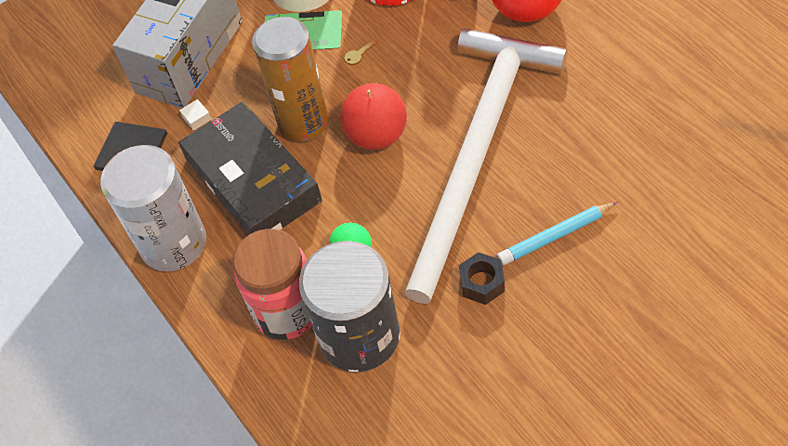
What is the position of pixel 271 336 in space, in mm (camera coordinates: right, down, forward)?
(-110, 103, 959)

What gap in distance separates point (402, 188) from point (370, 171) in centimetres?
3.9

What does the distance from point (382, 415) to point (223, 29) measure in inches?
18.52

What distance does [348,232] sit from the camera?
3.191ft

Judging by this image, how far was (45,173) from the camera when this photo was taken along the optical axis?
1615mm

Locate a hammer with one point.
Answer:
(476, 144)

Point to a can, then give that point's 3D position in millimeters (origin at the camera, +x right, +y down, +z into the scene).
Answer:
(291, 78), at (-96, -135, 994)

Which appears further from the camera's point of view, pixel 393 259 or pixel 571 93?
pixel 571 93

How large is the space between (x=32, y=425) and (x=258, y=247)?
0.908 meters

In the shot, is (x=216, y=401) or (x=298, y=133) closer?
(x=298, y=133)

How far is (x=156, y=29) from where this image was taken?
1.078 meters

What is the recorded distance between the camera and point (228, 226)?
1.037m

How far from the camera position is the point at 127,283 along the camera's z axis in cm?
175.6

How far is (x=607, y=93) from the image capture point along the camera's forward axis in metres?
1.078

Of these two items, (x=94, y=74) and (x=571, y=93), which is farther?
(x=94, y=74)

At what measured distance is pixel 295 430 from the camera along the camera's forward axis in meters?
0.919

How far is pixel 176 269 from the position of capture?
3.314 feet

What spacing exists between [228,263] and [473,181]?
24.7 centimetres

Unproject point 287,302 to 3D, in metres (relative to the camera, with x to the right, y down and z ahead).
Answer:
(-0.091, 0.068, 0.906)
